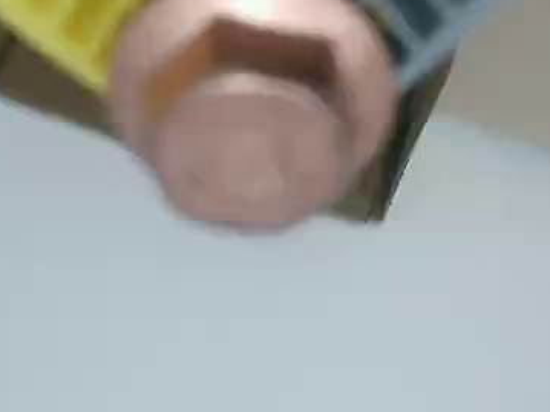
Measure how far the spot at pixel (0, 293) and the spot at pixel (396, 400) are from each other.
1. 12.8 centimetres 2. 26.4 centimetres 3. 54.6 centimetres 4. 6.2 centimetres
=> 2
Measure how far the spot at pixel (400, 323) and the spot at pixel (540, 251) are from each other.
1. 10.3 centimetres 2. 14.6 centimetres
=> 1
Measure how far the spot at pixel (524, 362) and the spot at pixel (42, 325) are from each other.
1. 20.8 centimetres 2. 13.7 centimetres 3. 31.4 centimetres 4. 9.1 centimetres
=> 3
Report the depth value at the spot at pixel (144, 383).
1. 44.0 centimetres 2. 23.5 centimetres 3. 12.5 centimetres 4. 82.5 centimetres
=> 1
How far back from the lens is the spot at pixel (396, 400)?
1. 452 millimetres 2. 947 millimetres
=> 1
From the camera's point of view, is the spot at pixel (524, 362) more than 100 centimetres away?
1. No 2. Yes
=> 1
